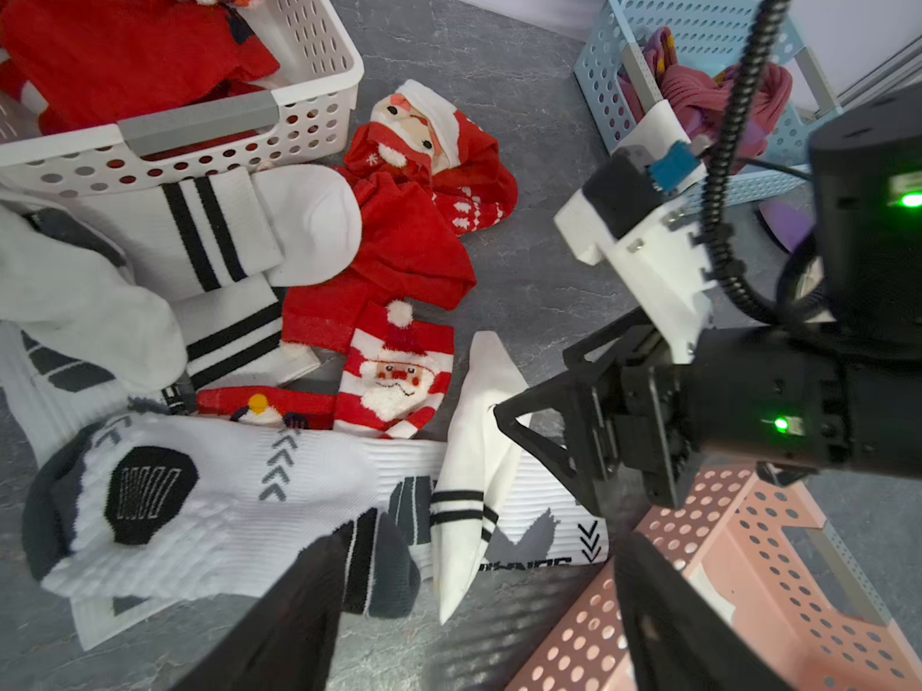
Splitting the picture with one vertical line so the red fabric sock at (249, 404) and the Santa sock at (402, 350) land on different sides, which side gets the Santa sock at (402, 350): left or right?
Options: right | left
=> right
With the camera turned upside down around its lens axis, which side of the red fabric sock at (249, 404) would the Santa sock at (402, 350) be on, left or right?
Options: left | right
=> left
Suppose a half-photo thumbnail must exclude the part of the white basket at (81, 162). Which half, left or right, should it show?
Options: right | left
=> right
